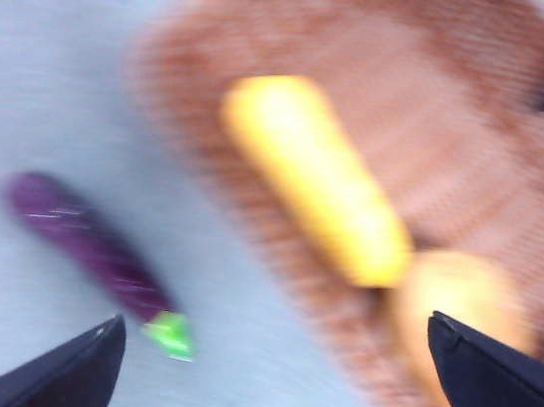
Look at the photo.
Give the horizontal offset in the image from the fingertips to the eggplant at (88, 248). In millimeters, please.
The arm's lateral step to align the jaws with the eggplant at (88, 248) is 129 mm left.
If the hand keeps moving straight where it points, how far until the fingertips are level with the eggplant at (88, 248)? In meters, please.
Projected onto the approach axis, the distance from the fingertips to the eggplant at (88, 248) comes to 0.169 m.
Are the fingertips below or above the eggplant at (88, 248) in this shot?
In the shot, the fingertips are below the eggplant at (88, 248).
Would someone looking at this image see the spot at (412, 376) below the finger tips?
Yes.
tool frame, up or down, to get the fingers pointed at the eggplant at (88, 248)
To aim directly at the eggplant at (88, 248), the end effector must shift, in its own frame, down.
